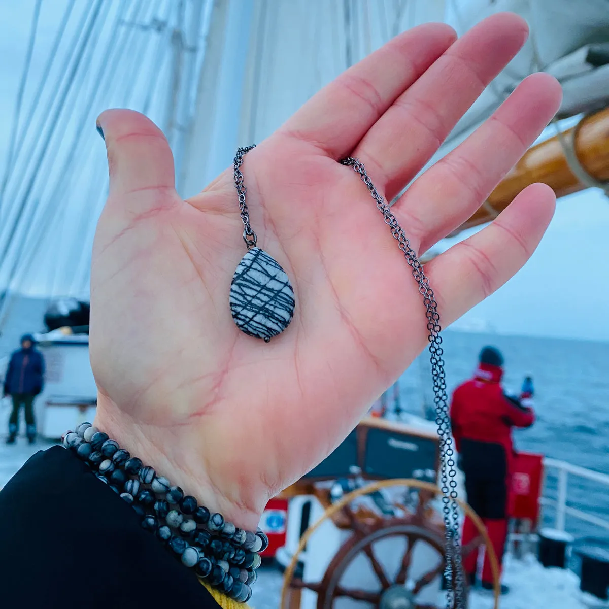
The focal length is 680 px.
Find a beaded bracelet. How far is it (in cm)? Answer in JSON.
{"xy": [175, 515], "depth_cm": 18.1}
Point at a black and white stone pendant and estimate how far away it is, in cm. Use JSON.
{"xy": [261, 296], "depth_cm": 21.0}
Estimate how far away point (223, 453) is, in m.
0.197
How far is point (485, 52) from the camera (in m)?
0.253
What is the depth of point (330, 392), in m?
0.208
